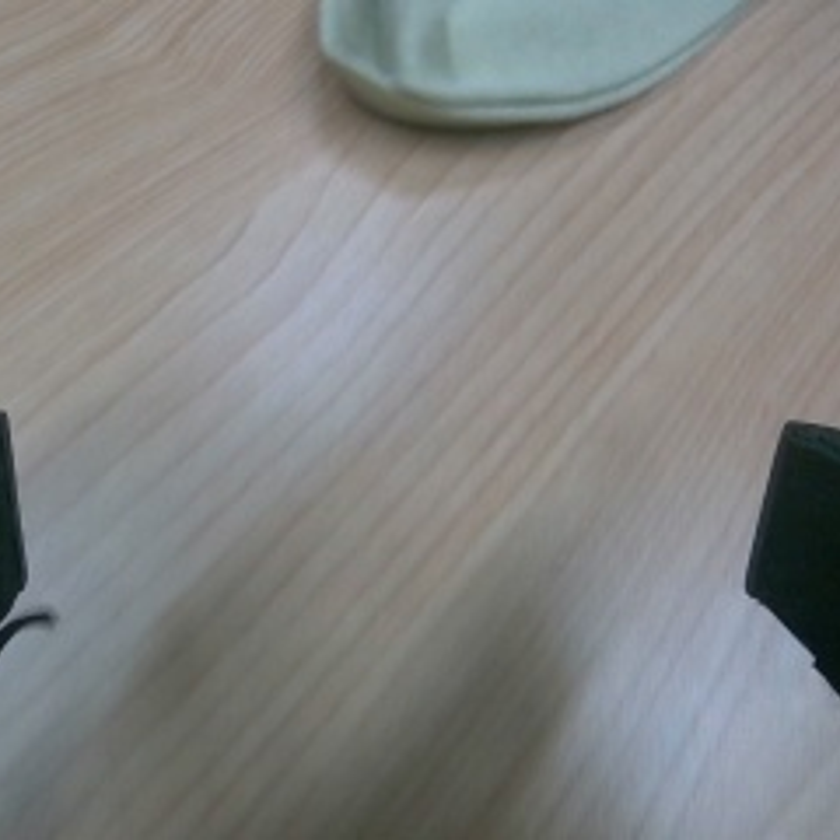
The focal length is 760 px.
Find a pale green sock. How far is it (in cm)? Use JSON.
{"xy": [453, 61], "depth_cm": 16.9}
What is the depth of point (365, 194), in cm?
16.1
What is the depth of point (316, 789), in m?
0.115
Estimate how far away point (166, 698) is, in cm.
12.0
